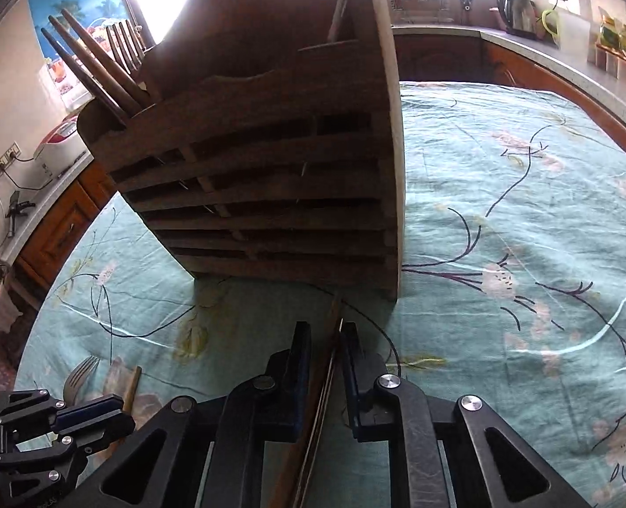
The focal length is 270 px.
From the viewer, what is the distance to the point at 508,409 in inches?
3.17

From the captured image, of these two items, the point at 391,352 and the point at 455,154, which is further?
the point at 455,154

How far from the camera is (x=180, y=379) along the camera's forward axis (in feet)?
0.44

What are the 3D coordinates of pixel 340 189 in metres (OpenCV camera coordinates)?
(0.009, -0.022, 0.089)

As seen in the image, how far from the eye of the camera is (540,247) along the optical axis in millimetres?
122

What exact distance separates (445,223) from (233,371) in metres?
0.15

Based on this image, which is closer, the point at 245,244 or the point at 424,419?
the point at 424,419

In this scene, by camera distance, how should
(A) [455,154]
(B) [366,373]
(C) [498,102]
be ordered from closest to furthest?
(B) [366,373]
(A) [455,154]
(C) [498,102]

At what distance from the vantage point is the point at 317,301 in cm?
14.4

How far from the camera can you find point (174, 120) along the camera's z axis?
0.08 metres

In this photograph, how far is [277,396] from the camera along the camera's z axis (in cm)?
7.6

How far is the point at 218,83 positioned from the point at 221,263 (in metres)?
0.11

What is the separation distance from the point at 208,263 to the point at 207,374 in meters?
0.07

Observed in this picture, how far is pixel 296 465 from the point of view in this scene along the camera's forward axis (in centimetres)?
9.2

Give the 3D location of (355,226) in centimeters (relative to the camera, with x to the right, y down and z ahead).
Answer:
(1.6, -1.0, 10.0)

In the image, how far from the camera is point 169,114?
0.08m

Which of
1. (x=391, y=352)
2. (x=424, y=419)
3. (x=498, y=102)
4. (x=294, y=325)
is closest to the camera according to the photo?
(x=424, y=419)

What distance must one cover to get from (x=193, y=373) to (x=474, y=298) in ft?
0.52

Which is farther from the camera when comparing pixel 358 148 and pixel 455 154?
pixel 455 154

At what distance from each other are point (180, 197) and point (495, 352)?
16.3 centimetres

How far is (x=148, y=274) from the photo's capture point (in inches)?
7.94

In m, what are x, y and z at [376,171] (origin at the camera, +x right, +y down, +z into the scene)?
(0.019, -0.026, 0.079)

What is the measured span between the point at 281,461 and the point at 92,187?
3.715 ft
